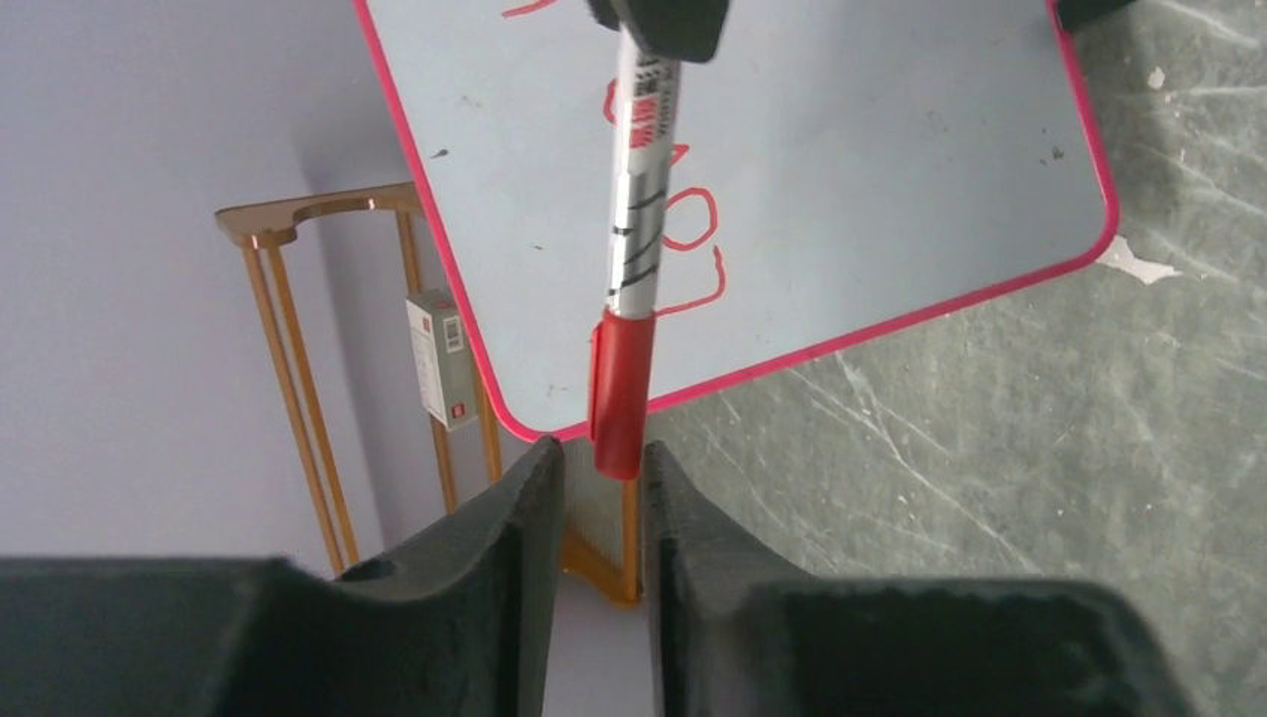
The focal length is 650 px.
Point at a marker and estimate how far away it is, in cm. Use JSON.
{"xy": [649, 75], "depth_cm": 10.2}
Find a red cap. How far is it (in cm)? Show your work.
Pixel: (622, 342)
Edges: (591, 392), (647, 398)
Apparent span = sqrt((647 - 591)^2 + (398 - 392)^2) = 56 px
Physical span: about 1.2 cm
Depth = focal length * physical span / apparent span = 650 * 1.2 / 56 = 13.9 cm
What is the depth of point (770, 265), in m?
0.29
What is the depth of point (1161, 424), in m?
0.32
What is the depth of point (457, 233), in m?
0.30
